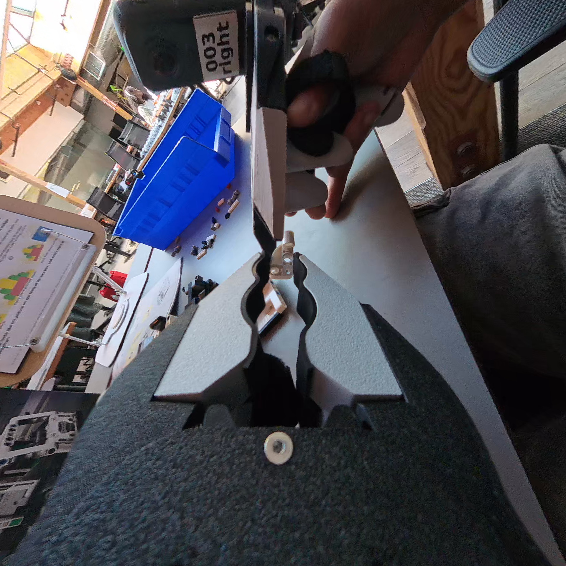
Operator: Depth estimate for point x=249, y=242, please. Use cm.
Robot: Estimated at 31.4 cm.
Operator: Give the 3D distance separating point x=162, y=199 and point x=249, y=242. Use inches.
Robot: That's roughly 9.8 in.
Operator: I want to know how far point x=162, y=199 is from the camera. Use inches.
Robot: Looks like 17.6 in.
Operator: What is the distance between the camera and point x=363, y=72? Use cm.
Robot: It's 16.1 cm away.
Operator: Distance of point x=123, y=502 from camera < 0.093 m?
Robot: Yep
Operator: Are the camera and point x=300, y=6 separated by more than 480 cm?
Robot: Nope
